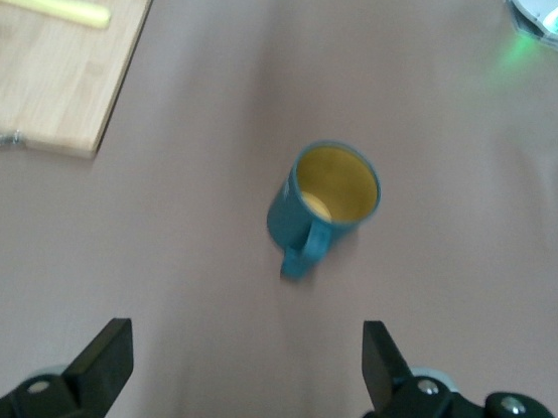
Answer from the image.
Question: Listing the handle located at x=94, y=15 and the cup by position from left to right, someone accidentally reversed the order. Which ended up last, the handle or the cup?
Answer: the handle

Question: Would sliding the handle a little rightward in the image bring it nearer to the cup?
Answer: yes

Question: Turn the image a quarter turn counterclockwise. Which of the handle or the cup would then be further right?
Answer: the cup

